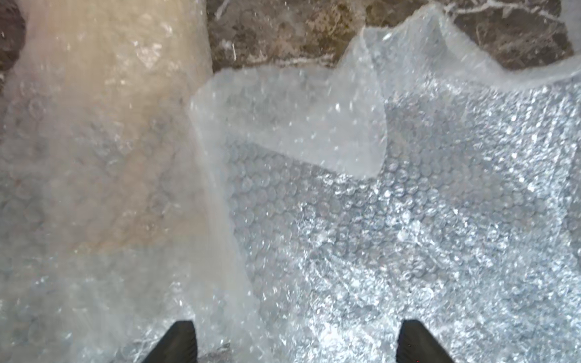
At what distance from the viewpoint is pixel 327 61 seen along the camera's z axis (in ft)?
0.85

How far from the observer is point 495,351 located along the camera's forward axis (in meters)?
0.26

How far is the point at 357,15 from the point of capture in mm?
268

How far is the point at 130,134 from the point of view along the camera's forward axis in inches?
6.22

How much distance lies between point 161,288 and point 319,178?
133 mm

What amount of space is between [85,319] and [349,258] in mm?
166

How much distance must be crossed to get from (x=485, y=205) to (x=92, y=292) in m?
0.27

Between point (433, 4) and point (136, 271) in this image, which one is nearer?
point (136, 271)

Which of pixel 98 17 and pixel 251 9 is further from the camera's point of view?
pixel 251 9

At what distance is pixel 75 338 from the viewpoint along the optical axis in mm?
144

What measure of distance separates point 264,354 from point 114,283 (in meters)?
0.12

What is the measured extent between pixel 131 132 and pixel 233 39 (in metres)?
0.13

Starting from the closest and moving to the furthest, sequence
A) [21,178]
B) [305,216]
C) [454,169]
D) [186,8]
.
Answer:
[21,178] < [186,8] < [305,216] < [454,169]

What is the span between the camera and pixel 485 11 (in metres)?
0.29

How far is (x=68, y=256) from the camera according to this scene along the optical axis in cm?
14.8

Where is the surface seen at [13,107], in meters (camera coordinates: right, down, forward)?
(-0.129, -0.033, 0.155)

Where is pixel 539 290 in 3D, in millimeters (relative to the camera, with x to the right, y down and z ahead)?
(200, 81, 274)

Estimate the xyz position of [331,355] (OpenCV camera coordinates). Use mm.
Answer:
(29, 111, 243)

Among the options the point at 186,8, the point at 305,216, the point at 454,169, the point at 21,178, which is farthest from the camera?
the point at 454,169

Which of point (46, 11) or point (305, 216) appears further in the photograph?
point (305, 216)

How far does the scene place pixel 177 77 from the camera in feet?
0.56

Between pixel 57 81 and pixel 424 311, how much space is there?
26.8 cm

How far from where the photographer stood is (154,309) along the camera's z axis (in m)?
0.15
